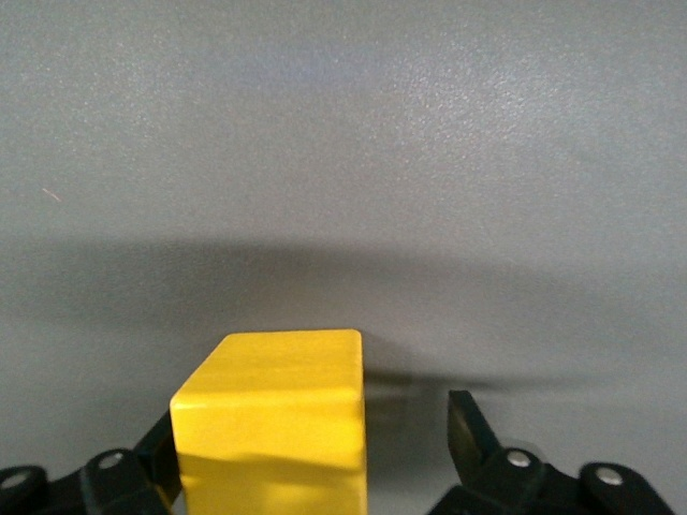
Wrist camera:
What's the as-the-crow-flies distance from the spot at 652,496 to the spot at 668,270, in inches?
About 3.6 in.

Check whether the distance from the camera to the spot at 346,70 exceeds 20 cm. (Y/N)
N.

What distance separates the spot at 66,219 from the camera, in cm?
About 14.6 cm.

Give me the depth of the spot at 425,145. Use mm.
About 142 mm.

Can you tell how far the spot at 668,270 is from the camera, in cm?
About 14.9 cm.

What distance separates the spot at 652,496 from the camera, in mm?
About 90 mm.

